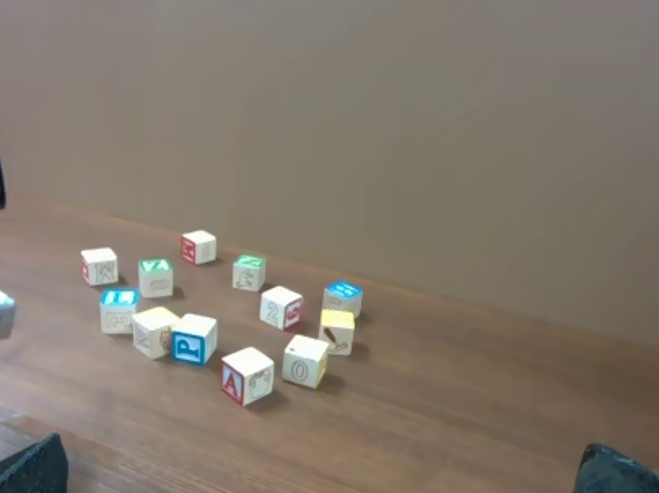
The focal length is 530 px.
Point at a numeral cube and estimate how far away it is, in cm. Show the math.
Position in the image: (246, 365)
Opposite edges: (248, 349), (248, 404)
Apparent span = 404 - 349 = 55 px
True span ≈ 4.2 cm
Distance = focal length * true span / apparent span = 530 * 4.2 / 55 = 40.5 cm
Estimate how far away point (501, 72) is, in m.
0.528
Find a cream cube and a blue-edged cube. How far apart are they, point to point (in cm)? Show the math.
Cream cube: pixel (303, 371), depth ≈ 42.8 cm
Blue-edged cube: pixel (119, 301), depth ≈ 46.7 cm
Difference across the image ≈ 17.3 cm
Depth difference = 46.7 - 42.8 = 3.9 cm
Total distance = sqrt(difference across the image^2 + depth difference^2) = sqrt(17.3^2 + 3.9^2) = 17.7 cm
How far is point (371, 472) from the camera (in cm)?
35.5
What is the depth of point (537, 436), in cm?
40.7
